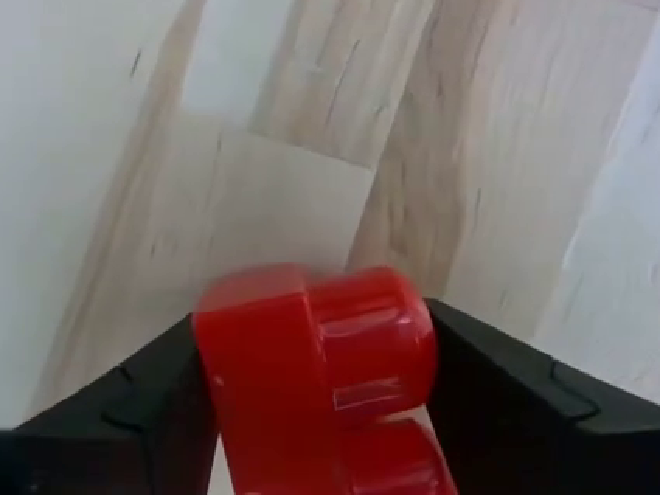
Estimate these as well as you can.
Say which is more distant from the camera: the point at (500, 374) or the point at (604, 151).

The point at (604, 151)

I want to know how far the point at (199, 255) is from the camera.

4.1 inches

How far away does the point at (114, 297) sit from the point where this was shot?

4.1 inches

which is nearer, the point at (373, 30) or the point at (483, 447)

The point at (483, 447)

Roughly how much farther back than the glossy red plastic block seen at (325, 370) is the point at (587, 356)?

1.2 inches

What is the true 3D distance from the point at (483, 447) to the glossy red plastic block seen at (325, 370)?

1.1 inches

